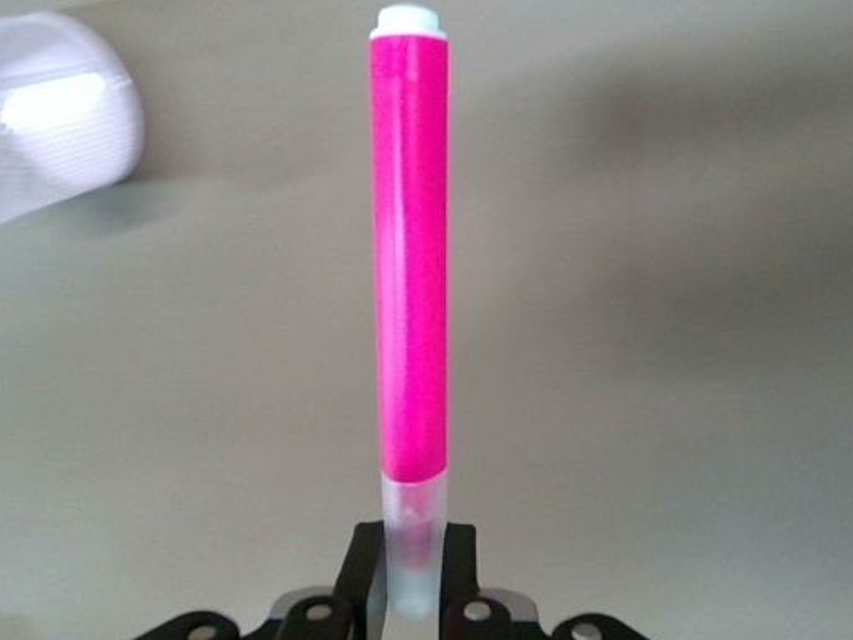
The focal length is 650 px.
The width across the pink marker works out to 1.4 centimeters.
